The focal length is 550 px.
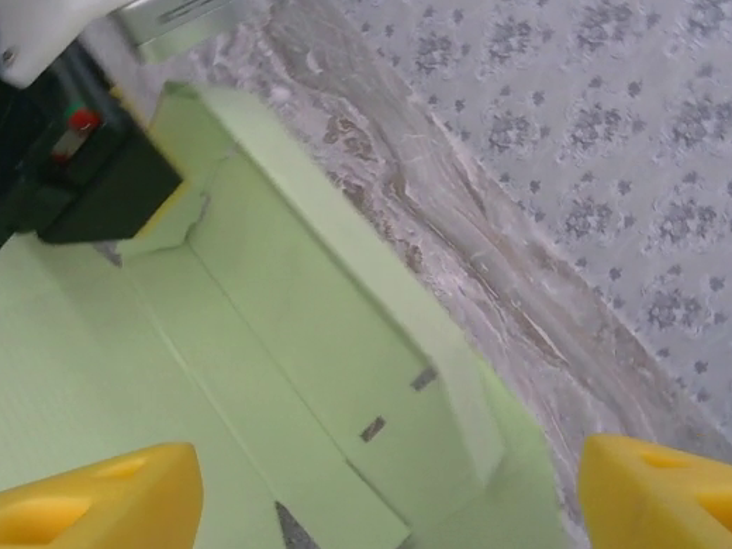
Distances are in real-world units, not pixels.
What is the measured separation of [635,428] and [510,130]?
0.298 meters

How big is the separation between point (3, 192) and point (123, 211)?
0.189 feet

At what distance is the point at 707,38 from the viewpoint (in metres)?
0.415

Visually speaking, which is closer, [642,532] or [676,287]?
[642,532]

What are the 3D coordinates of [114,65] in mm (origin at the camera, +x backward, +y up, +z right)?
(-387, 148, -178)

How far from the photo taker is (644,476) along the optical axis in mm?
74

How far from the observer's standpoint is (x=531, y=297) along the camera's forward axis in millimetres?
467

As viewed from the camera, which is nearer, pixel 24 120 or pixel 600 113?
pixel 24 120

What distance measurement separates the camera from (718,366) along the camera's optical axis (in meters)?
0.497

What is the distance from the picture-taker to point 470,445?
0.580 ft

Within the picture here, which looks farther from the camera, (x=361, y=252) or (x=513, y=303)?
(x=513, y=303)

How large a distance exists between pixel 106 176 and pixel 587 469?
19.0 centimetres

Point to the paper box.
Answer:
[285, 328]

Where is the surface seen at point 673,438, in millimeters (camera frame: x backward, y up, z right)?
(-453, -137, 257)

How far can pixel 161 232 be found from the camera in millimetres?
288

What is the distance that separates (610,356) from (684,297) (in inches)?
3.79

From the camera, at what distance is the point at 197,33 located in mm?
186

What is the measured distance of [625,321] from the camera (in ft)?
1.729
